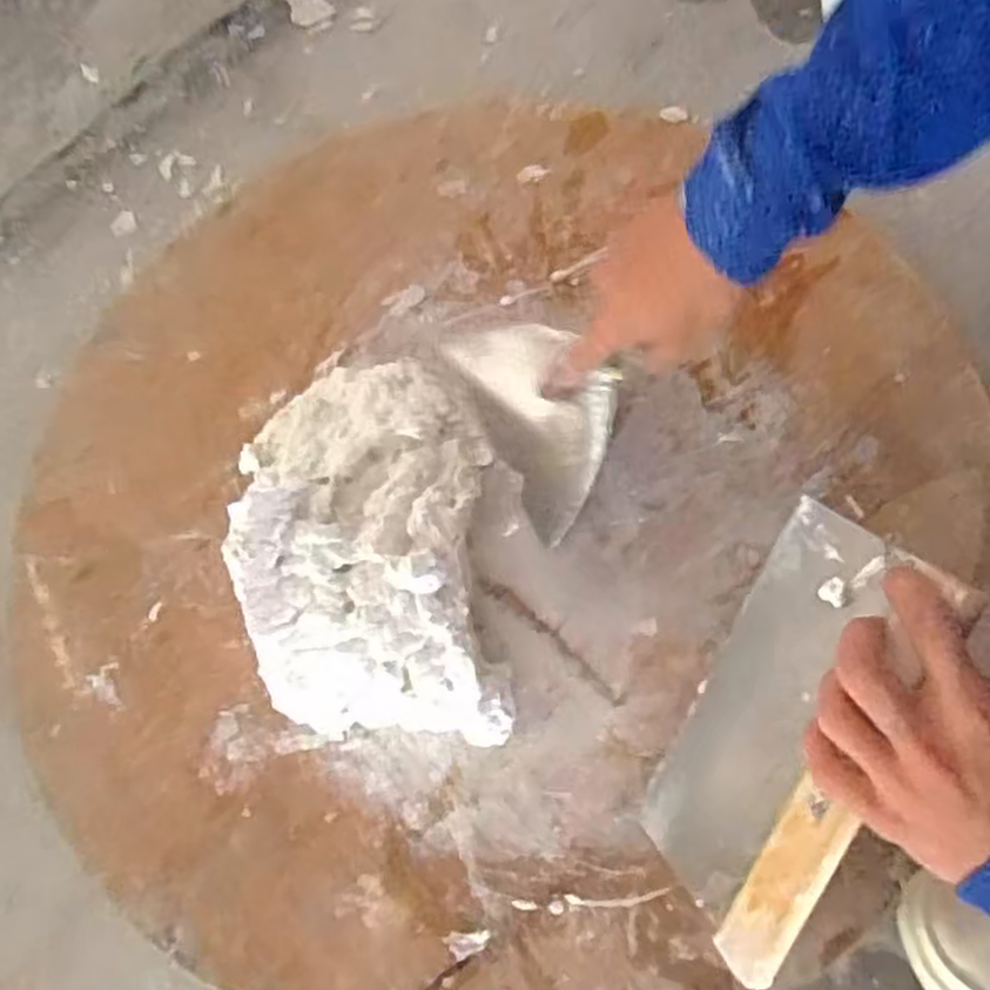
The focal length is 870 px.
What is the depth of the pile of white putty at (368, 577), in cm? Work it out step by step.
Edges: (368, 364), (368, 730)
Physical size: about 20.6 cm
Size in pixels = 730 - 364 = 366 px
Depth = focal length * physical size / size in pixels = 870 * 20.6 / 366 = 49.0 cm
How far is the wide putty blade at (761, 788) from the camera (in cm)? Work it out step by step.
Edges: (949, 574), (735, 981)
Physical size: about 21.6 cm
Size in pixels = sqrt((949 - 735)^2 + (981 - 574)^2) = 460 px
Depth = focal length * physical size / size in pixels = 870 * 21.6 / 460 = 40.9 cm
